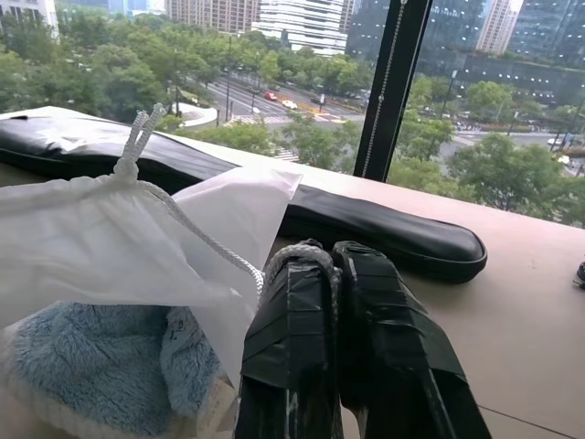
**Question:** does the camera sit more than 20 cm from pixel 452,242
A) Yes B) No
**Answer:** A

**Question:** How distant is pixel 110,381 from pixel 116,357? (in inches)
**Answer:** 0.6 in

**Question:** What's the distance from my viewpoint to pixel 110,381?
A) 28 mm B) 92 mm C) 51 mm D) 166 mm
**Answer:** D

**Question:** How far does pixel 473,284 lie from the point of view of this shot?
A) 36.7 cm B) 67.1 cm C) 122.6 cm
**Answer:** A

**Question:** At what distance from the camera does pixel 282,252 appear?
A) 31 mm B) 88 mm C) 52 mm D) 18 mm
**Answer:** B

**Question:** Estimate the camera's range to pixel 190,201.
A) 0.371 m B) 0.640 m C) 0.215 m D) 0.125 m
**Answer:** C

